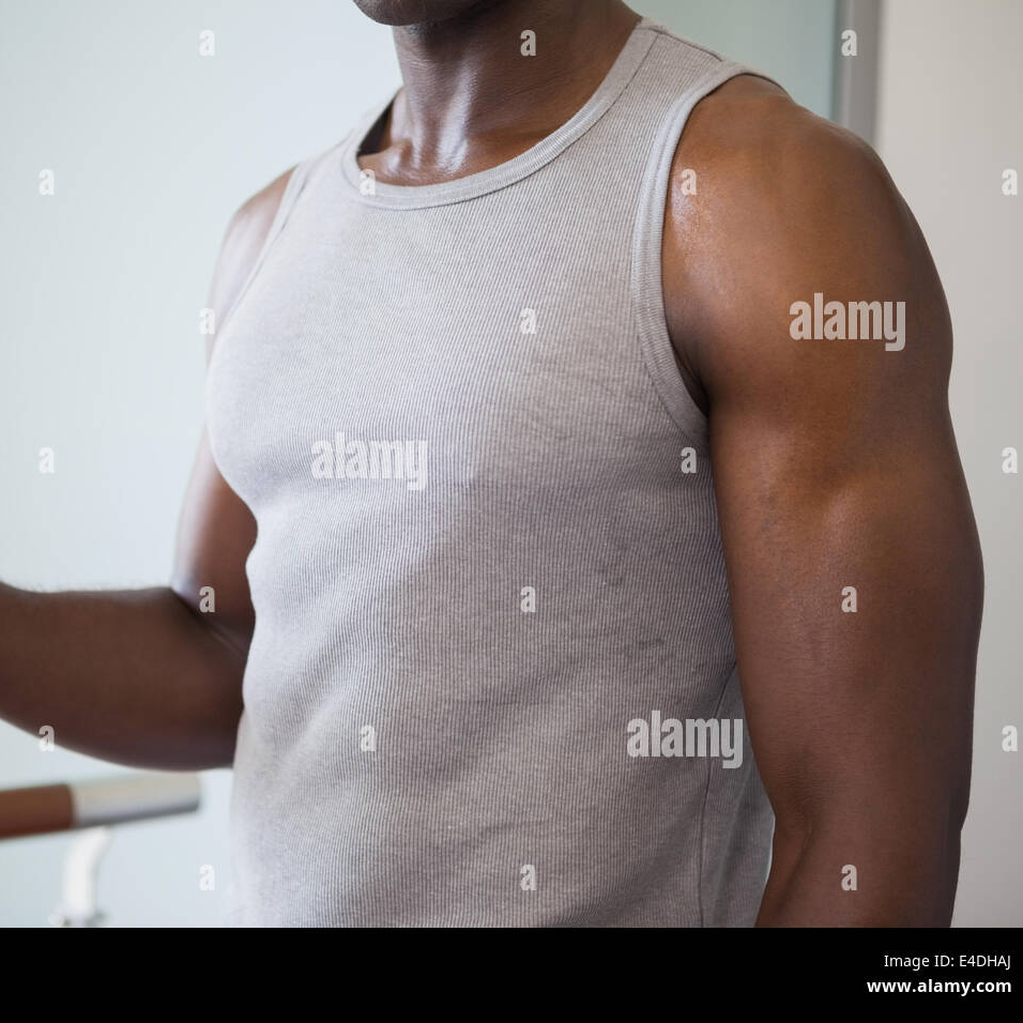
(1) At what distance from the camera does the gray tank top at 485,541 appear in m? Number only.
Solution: 1.006
